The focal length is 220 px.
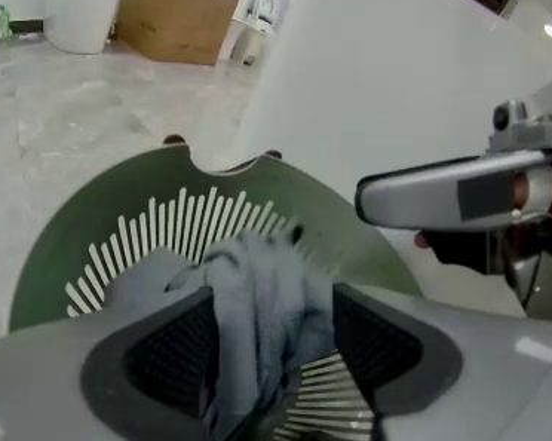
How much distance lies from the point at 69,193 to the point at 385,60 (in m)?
0.623

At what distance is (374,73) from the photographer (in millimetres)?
191

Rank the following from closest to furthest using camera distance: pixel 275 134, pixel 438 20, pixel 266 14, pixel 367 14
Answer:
1. pixel 438 20
2. pixel 367 14
3. pixel 275 134
4. pixel 266 14

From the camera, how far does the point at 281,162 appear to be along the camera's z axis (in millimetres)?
261

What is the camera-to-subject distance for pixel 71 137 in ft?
1.551

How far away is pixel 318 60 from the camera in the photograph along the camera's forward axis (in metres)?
0.216

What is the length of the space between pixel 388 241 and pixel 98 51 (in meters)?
1.622

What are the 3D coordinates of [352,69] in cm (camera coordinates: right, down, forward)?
(8.5, -16.1, 20.1)

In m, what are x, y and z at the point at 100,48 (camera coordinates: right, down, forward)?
(-1.027, -0.943, 0.842)

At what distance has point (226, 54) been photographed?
1636 millimetres

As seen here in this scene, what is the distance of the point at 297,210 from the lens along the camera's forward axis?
292mm

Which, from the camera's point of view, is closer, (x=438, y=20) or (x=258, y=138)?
(x=438, y=20)

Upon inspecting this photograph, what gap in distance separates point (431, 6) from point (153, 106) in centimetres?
92.6

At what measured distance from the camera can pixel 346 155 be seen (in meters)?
0.248

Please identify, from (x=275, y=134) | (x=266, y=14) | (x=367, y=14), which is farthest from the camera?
(x=266, y=14)

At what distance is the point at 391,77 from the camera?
18.4 cm

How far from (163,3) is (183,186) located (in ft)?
4.689

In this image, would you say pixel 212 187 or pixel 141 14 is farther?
pixel 141 14

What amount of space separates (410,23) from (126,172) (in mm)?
309

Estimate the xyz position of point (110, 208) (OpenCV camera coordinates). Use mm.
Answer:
(-149, -6, 176)

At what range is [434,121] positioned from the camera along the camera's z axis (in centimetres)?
18.0

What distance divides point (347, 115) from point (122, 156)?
59.2cm

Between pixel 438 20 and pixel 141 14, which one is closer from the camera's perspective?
pixel 438 20
